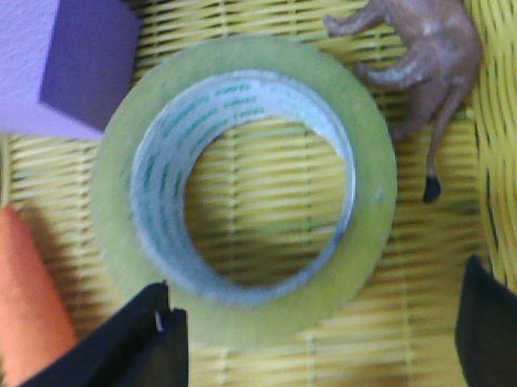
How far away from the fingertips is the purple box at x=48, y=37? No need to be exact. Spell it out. one hundred fifty-one millimetres
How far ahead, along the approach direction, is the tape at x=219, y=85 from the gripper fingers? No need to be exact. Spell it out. one hundred six millimetres
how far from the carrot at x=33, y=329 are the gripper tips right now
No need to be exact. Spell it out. one hundred forty-eight millimetres
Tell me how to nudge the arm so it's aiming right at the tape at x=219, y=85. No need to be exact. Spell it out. thirty-seven millimetres to the left / twenty-nine millimetres up
